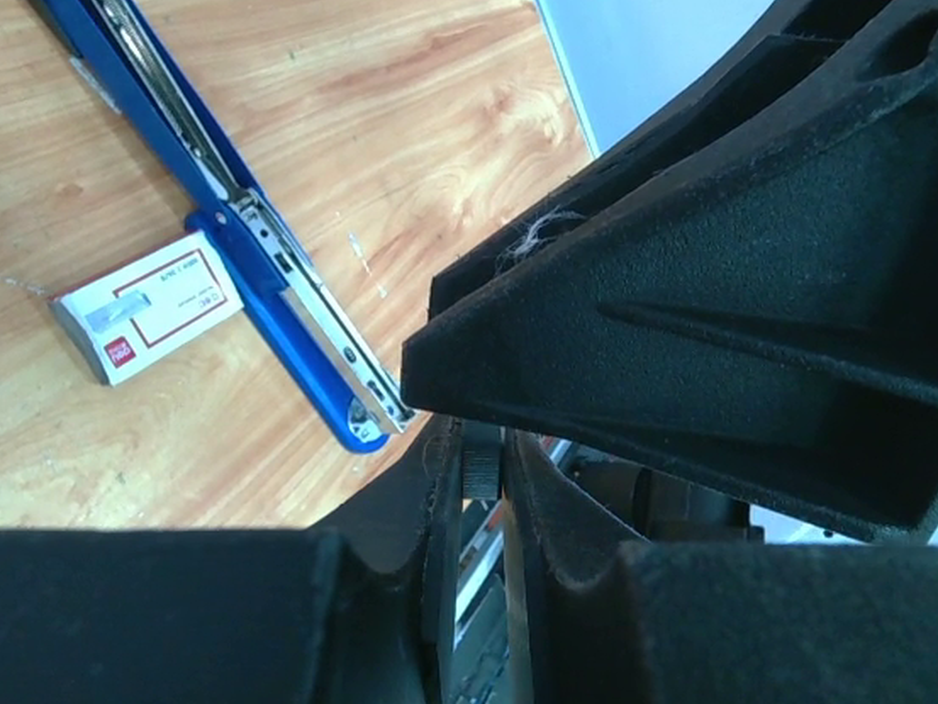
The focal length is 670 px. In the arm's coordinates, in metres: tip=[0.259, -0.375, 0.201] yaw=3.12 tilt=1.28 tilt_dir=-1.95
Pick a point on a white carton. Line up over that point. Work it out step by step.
White carton: at (145, 307)
Spot straight below the gripper: (482, 429)
Offset right in the picture ~ -0.009 m
Offset up in the picture ~ 0.058 m
Picture right, in the arm's axes = (cos(yaw), sin(yaw)) = (cos(3.12), sin(3.12)) = (-1.000, 0.022)
Picture up, in the arm's axes = (-sin(yaw), cos(yaw)) = (-0.022, -1.000)
Move = offset right * picture right + offset up * picture up = -0.009 * (-1.000, 0.022) + 0.058 * (-0.022, -1.000) = (0.008, -0.058) m
Target = tip + move = (0.259, -0.375) + (0.008, -0.058) = (0.267, -0.433) m
Length of the move = sqrt(0.008**2 + (-0.058)**2) = 0.059 m
Lined up before moving (within 0.02 m)? 0.059 >= 0.02, so no
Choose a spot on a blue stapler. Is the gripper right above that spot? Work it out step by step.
Blue stapler: at (122, 56)
Spot straight below the gripper: (482, 429)
Offset right in the picture ~ -0.039 m
Offset up in the picture ~ 0.150 m
Picture right, in the arm's axes = (cos(yaw), sin(yaw)) = (cos(3.12), sin(3.12)) = (-1.000, 0.022)
Picture up, in the arm's axes = (-sin(yaw), cos(yaw)) = (-0.022, -1.000)
Move = offset right * picture right + offset up * picture up = -0.039 * (-1.000, 0.022) + 0.150 * (-0.022, -1.000) = (0.036, -0.151) m
Target = tip + move = (0.259, -0.375) + (0.036, -0.151) = (0.295, -0.526) m
Length of the move = sqrt(0.036**2 + (-0.151)**2) = 0.155 m
Lined up (within 0.02 m)? 0.155 >= 0.02, so no
